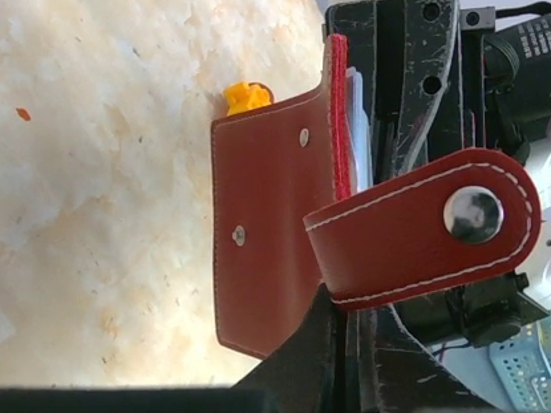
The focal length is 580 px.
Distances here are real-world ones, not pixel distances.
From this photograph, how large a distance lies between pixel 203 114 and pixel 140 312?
0.160 metres

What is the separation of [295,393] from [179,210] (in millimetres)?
280

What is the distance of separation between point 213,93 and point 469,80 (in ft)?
0.696

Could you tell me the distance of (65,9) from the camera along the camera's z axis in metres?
0.327

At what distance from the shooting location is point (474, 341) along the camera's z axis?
0.514 m

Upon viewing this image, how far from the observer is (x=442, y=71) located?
222mm

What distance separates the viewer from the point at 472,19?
25.3 centimetres

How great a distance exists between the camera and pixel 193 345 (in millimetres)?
328

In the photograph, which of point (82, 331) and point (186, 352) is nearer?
point (82, 331)

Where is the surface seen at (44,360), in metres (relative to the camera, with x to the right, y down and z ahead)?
(-0.094, 0.064, 0.250)

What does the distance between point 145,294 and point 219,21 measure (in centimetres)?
25.1

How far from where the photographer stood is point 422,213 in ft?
0.304

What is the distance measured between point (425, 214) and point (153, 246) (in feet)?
0.820

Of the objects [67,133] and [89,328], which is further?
[67,133]

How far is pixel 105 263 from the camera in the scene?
0.294m

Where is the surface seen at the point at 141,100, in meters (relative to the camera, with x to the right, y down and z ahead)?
(-0.078, -0.063, 0.356)

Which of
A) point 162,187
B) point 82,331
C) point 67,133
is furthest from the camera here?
point 162,187

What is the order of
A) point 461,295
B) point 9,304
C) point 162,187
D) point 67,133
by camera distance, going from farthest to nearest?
point 461,295 → point 162,187 → point 67,133 → point 9,304

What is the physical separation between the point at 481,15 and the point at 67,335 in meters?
0.233

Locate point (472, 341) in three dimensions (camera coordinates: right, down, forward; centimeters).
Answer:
(18.4, 12.7, 51.5)

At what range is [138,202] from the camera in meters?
0.327

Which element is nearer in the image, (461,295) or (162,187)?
(162,187)

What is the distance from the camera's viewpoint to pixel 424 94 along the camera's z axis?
21.9 cm
